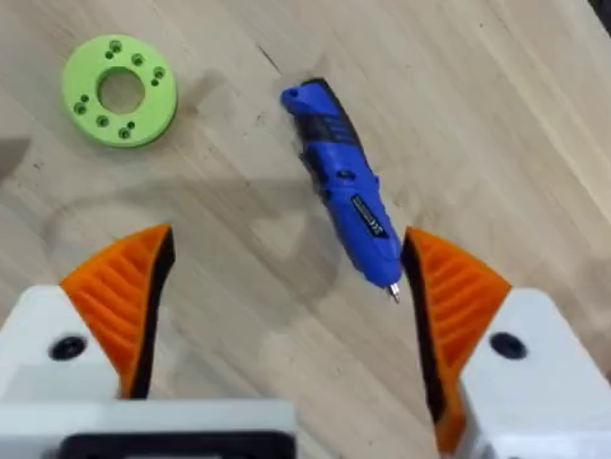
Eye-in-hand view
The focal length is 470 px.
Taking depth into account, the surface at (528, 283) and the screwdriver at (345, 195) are 29.1 cm apart.
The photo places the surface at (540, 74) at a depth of 52.3 cm.
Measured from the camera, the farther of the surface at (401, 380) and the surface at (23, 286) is the surface at (401, 380).
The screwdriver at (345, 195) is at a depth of 38.6 cm.
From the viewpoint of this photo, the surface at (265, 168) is 43.6 cm away.
